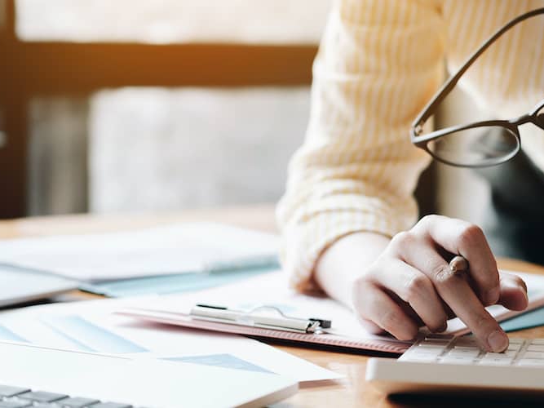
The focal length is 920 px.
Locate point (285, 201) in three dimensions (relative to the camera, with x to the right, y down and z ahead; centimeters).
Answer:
(2, 0, 113)

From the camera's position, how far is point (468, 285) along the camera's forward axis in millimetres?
710

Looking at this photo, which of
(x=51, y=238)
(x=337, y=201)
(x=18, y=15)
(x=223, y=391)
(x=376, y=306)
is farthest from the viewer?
(x=18, y=15)

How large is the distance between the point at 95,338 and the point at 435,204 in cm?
94

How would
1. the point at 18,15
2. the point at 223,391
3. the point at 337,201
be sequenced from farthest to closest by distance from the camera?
the point at 18,15
the point at 337,201
the point at 223,391

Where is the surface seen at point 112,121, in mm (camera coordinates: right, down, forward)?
(-478, -245, 2768)

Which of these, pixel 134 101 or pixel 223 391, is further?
pixel 134 101

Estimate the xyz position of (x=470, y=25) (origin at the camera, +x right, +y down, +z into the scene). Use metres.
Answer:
(0.25, -0.22, 1.14)

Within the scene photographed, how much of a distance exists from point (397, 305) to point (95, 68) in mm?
1898

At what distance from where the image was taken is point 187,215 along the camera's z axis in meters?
1.65

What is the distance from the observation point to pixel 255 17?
2.77m

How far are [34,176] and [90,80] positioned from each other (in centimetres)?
30

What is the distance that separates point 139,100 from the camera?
2762 millimetres

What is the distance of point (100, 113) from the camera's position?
8.93 feet

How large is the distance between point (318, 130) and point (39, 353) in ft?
1.94

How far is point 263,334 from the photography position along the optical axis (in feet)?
2.51

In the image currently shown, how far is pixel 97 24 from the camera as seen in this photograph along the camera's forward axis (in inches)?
101

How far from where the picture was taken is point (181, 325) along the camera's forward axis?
806 millimetres

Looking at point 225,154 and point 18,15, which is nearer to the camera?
point 18,15

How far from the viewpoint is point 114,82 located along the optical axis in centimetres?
251

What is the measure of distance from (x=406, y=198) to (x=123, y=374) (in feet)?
2.00

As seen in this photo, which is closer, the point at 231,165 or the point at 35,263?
the point at 35,263

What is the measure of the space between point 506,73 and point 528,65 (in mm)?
29
